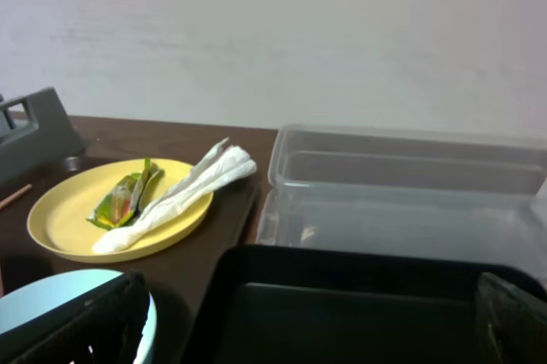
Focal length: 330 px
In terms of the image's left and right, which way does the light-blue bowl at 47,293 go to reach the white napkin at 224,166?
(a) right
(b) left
a
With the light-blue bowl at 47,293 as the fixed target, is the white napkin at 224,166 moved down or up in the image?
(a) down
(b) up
a
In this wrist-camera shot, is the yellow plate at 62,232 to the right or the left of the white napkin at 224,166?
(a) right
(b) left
b
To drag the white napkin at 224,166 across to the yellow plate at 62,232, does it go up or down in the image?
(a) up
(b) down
b
